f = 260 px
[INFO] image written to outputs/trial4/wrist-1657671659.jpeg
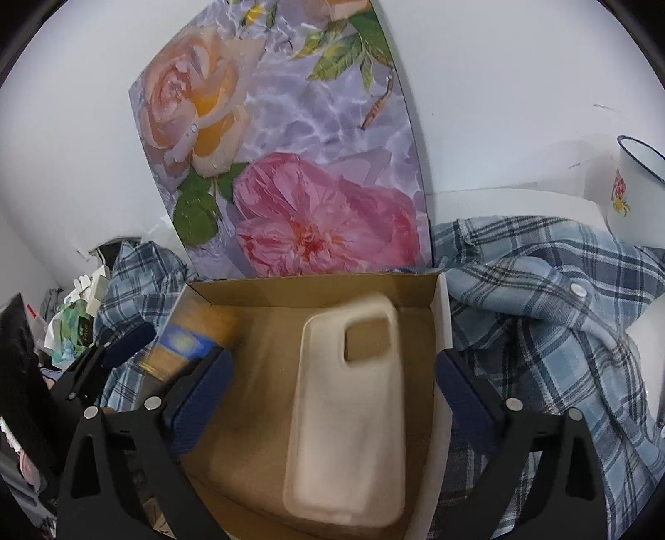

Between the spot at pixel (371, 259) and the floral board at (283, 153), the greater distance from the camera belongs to the spot at pixel (371, 259).
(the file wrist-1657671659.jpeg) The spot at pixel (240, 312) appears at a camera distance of 23.8 cm.
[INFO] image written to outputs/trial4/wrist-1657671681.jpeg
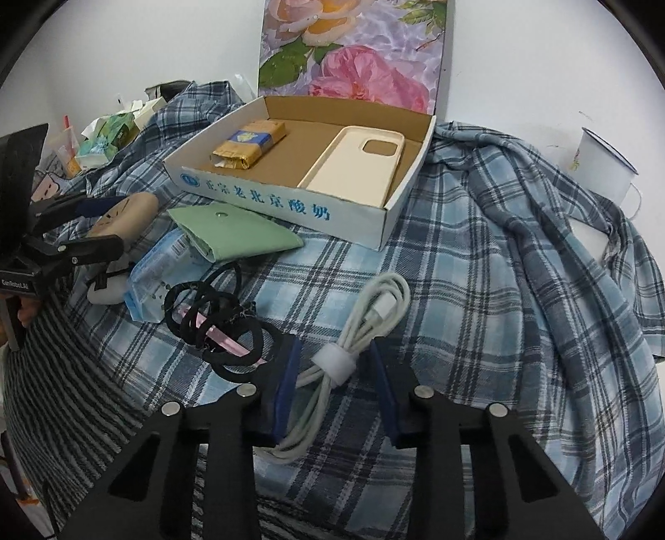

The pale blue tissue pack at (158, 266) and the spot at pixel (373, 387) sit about 15.0 cm from each other.
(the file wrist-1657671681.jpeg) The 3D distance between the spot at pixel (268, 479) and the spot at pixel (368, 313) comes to 10.1 cm.
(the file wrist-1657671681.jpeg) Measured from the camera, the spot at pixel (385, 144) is 24.9 cm away.
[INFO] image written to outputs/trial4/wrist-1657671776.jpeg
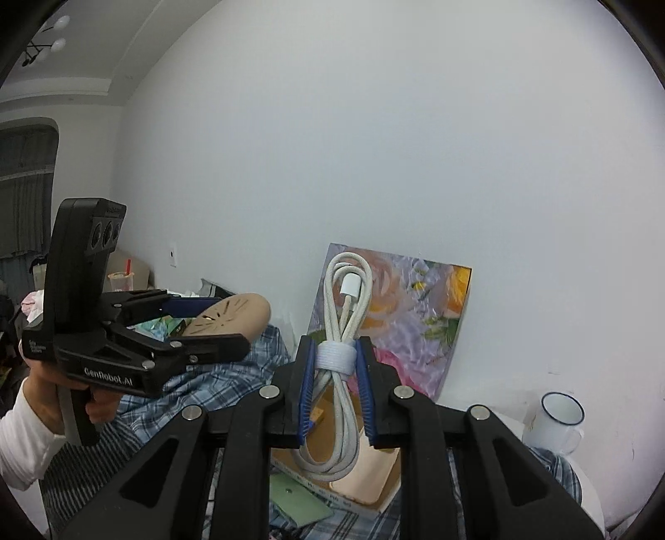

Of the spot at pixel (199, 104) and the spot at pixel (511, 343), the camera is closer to the spot at pixel (511, 343).
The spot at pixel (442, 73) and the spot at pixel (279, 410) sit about 62.5 cm from each other.
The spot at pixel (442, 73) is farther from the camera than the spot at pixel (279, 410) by 30.7 cm.
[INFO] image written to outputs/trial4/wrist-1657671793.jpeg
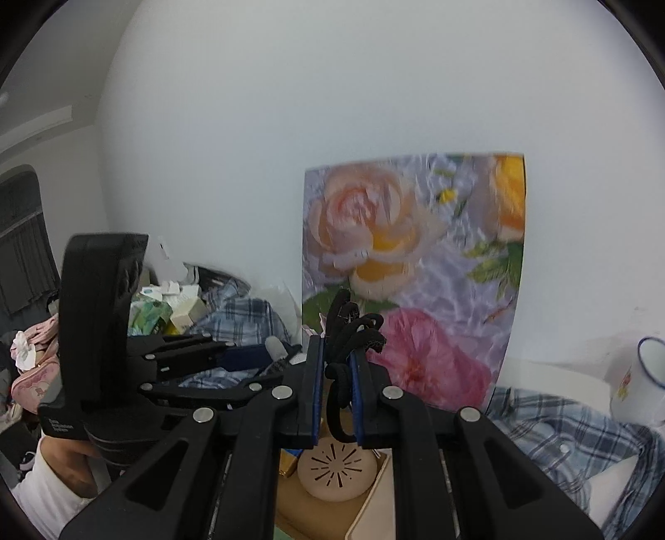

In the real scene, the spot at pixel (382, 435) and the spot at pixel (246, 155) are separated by 51.7 cm, point to point.
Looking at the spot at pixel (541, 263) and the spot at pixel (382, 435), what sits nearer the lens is the spot at pixel (382, 435).
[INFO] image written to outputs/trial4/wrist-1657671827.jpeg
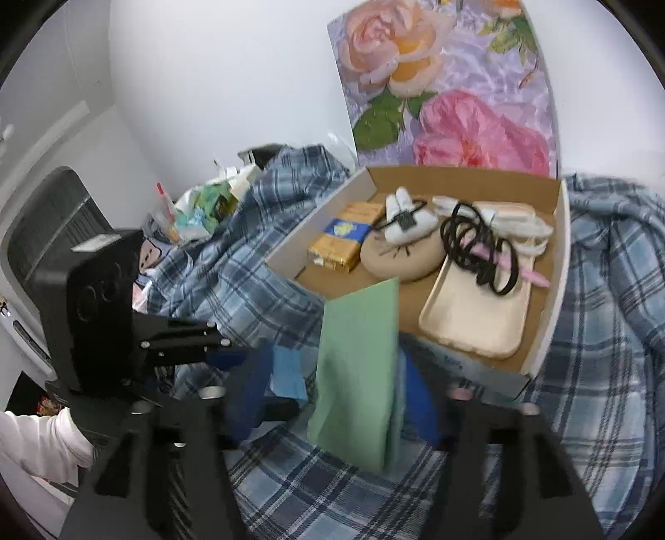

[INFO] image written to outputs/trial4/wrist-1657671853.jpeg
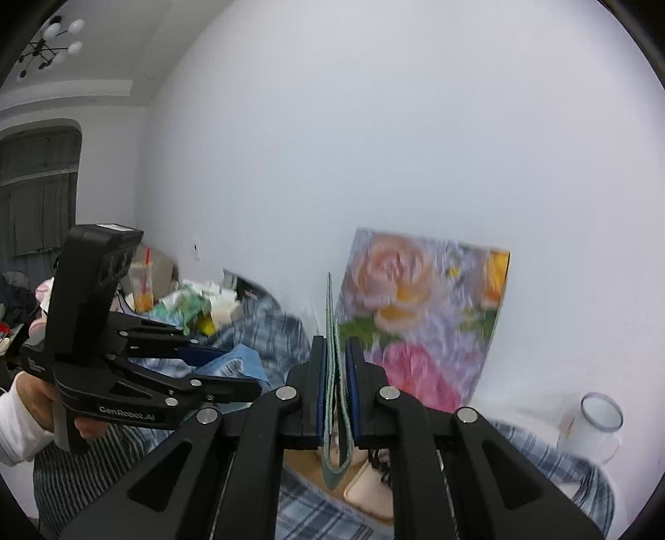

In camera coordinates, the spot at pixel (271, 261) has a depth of 72.9 cm.
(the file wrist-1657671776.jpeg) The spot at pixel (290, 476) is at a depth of 27.2 cm.
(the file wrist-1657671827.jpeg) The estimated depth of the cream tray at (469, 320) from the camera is 15.1 cm.
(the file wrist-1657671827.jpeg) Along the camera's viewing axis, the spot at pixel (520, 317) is 13.2 cm out.
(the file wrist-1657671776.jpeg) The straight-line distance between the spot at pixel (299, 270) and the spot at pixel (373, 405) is 57.8 cm.
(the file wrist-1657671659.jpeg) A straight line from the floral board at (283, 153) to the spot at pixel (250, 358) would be 17.0 cm long.
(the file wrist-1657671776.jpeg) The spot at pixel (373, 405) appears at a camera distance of 7.4 cm.
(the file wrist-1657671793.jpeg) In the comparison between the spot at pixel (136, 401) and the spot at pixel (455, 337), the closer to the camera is the spot at pixel (136, 401).
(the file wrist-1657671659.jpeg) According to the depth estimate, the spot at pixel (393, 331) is 17.2 cm from the camera.
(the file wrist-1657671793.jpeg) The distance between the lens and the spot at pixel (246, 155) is 45.0 cm.
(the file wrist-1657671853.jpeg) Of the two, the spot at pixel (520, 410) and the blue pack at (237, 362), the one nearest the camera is the blue pack at (237, 362).
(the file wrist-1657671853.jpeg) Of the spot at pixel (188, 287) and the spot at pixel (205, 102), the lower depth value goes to the spot at pixel (188, 287).
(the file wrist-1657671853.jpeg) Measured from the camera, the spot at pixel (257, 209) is 74.4 cm away.
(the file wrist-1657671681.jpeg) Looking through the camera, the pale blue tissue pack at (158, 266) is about 14.0 cm away.
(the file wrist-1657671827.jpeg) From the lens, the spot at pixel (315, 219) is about 27.7 cm away.
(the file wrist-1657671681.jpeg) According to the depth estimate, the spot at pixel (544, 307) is 12.2 cm from the camera.
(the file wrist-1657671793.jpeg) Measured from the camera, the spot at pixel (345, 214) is 32.8 cm away.
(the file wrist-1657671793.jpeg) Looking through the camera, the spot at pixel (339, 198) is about 33.0 cm away.
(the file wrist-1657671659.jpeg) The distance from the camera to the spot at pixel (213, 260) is 29.0 cm.
